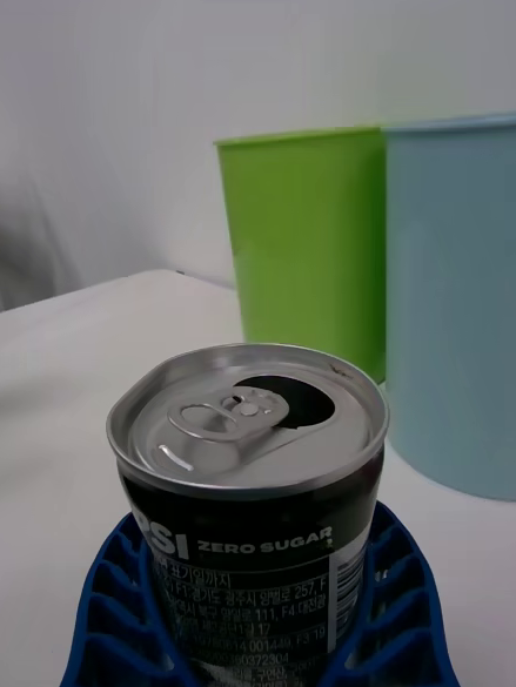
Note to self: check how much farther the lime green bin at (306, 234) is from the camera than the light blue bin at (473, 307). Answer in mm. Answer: 107 mm more distance.
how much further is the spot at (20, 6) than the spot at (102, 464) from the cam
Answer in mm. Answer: It's 606 mm deeper.
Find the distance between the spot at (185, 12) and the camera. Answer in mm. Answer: About 603 mm from the camera.
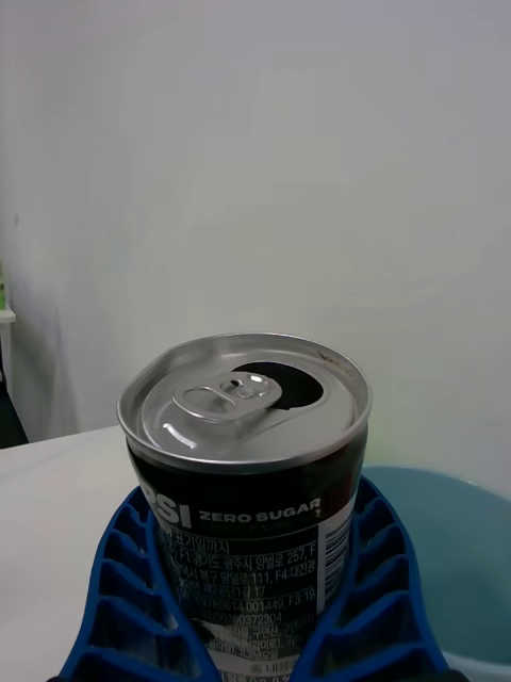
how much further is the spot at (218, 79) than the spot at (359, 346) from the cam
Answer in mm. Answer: It's 130 mm deeper.
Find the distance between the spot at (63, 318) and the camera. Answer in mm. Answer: About 1317 mm from the camera.
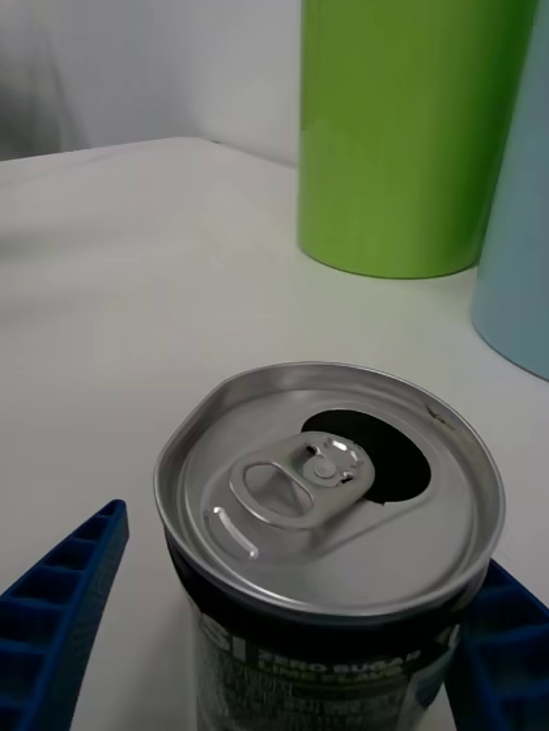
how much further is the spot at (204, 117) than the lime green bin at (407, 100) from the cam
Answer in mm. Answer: It's 473 mm deeper.
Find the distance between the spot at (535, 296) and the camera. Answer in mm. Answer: About 264 mm from the camera.
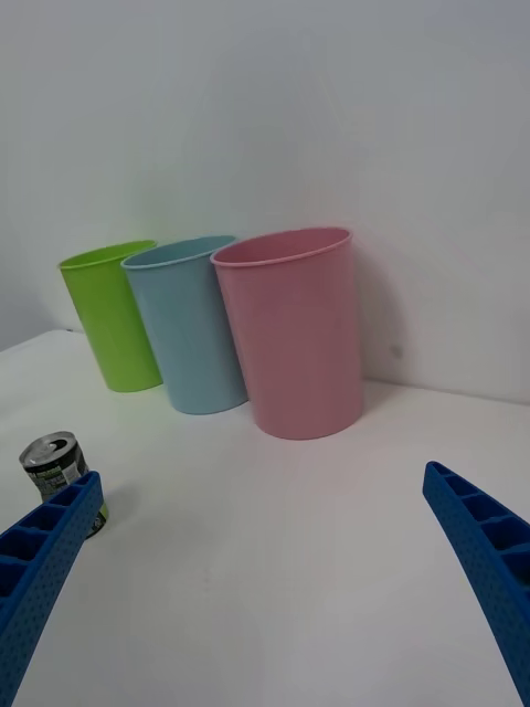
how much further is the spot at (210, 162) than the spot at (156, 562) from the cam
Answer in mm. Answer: It's 230 mm deeper.
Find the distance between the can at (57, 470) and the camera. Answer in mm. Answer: About 403 mm from the camera.
